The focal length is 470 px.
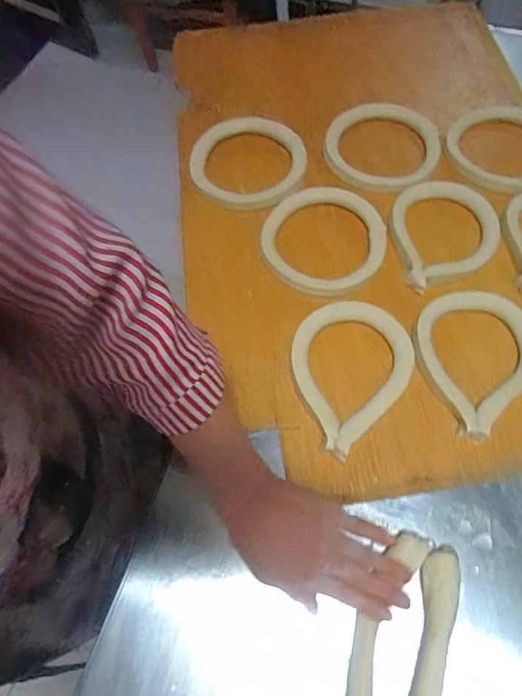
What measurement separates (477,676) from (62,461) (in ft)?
1.323

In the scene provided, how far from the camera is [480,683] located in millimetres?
411

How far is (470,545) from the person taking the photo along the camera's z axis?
44.7cm

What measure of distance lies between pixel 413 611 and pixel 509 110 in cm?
68.2

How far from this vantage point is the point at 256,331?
569 millimetres

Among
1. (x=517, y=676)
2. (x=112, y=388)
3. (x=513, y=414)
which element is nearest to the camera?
(x=112, y=388)

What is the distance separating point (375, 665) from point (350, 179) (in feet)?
1.822

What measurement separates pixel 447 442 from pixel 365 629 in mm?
191

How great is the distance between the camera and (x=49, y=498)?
1.279 ft

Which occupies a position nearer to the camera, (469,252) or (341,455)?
(341,455)

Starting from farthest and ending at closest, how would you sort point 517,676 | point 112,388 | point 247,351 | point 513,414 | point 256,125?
point 256,125
point 247,351
point 513,414
point 517,676
point 112,388

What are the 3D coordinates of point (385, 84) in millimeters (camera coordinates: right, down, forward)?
(214, -452, 776)

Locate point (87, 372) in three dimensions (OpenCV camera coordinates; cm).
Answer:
(-11.9, 1.6, 33.7)

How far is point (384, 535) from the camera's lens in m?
0.424

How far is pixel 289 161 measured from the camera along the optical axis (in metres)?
0.677

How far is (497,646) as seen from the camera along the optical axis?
0.421 m

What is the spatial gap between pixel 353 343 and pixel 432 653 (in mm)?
299

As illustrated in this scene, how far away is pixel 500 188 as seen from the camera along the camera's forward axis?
2.029 ft

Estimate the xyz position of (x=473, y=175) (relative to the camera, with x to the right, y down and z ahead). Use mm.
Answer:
(302, -245, 637)

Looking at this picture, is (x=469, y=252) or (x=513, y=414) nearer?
(x=513, y=414)

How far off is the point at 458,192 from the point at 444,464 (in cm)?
35.4

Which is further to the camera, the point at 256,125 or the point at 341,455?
the point at 256,125

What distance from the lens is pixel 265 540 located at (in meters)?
0.415
